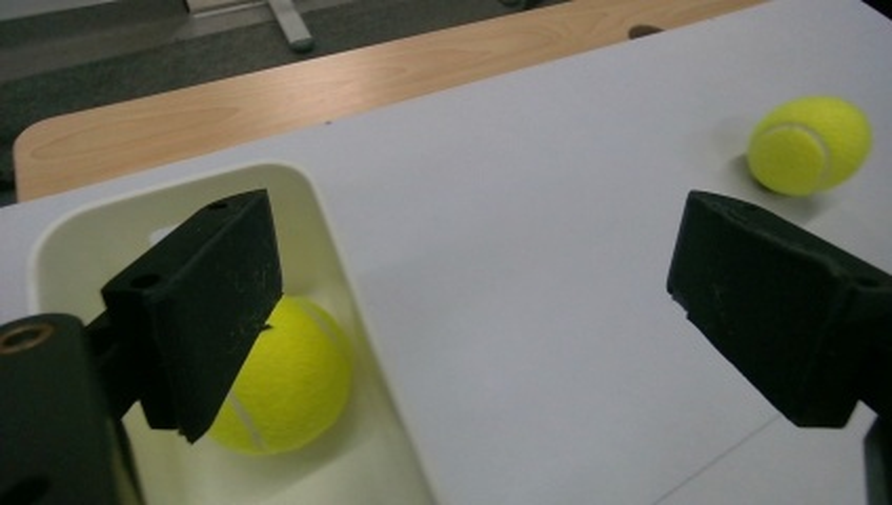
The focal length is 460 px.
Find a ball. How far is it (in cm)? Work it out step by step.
Location: (808, 146)
Endpoints: (808, 97), (808, 194)
Size in the image = 194 - 97 = 97 px
Actual size ≈ 6.4 cm
Depth = focal length * actual size / size in the image = 460 * 6.4 / 97 = 30.4 cm
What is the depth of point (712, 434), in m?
0.237
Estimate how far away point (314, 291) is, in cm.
23.6
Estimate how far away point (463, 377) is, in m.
0.241
